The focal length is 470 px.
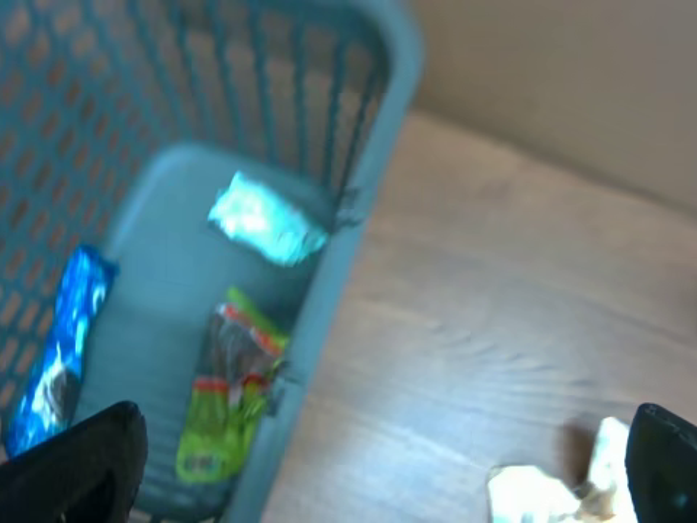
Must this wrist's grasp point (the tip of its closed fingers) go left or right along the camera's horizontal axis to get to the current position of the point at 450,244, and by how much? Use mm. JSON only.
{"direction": "right", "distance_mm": 118}

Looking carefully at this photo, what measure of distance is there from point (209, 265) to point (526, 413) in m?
0.38

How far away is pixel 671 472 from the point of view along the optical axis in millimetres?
72

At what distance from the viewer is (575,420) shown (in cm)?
49.7

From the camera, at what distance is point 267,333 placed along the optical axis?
41.8 centimetres

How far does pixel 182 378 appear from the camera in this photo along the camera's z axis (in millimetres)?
474

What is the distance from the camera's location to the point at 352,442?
0.49 m

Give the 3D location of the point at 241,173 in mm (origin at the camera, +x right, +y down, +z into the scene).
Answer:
(-120, -100, 546)

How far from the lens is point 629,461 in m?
0.08

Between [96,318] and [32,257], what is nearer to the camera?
[32,257]

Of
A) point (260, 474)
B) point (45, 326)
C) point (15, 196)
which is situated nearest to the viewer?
point (260, 474)

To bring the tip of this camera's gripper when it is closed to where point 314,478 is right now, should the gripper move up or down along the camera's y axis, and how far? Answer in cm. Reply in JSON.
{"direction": "down", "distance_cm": 18.4}

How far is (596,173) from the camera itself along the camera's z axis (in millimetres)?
591

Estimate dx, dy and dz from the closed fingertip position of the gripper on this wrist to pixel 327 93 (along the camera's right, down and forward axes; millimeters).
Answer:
(-22, -173, 297)

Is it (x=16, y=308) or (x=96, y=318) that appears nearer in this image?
(x=16, y=308)

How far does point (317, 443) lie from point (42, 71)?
0.40 metres

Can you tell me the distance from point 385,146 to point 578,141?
405mm

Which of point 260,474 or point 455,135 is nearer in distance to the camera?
point 260,474

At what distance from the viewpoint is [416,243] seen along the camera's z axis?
0.56 metres

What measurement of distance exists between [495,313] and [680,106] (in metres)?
0.29

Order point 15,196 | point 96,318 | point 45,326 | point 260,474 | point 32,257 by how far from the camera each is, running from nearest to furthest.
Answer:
1. point 260,474
2. point 15,196
3. point 32,257
4. point 45,326
5. point 96,318

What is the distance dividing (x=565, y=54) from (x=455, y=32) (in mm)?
119

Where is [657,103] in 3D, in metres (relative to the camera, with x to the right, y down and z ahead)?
(0.327, -0.167, 0.476)

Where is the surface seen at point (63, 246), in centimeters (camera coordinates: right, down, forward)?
(-26.3, -1.4, 45.1)

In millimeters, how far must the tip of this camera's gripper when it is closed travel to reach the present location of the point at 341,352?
425

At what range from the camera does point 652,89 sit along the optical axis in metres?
0.46

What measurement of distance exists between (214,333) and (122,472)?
0.36 metres
